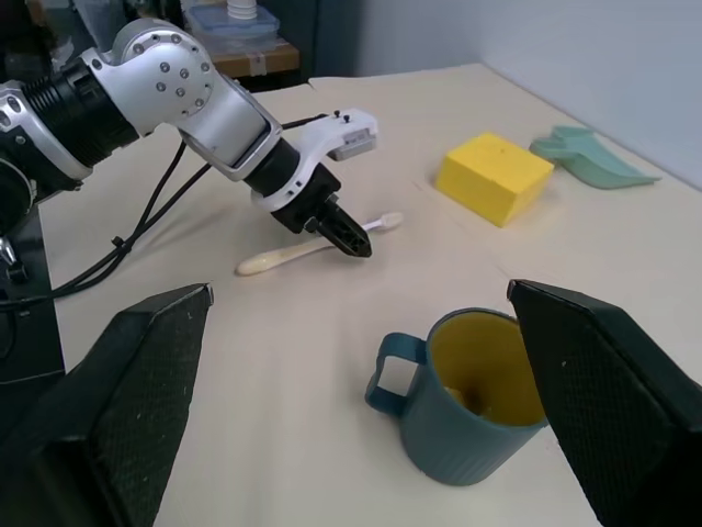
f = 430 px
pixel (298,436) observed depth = 28.9cm
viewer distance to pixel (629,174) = 59.2cm
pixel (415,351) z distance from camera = 25.2cm
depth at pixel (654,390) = 6.0cm
